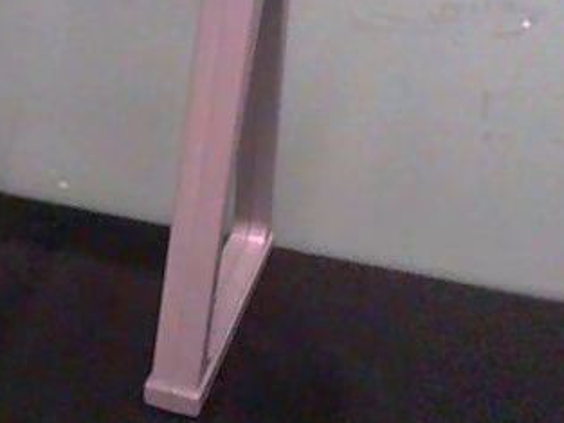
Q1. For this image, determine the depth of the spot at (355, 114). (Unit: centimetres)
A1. 42.8 centimetres or so.

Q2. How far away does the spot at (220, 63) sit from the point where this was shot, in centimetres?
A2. Approximately 27.7 centimetres.

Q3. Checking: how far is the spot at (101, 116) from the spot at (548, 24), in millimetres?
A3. Approximately 263 millimetres.

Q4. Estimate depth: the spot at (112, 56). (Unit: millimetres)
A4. The spot at (112, 56) sits about 440 millimetres away.

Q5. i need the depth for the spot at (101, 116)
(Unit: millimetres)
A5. It's roughly 457 millimetres from the lens.

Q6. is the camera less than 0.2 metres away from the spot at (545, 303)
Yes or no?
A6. No.

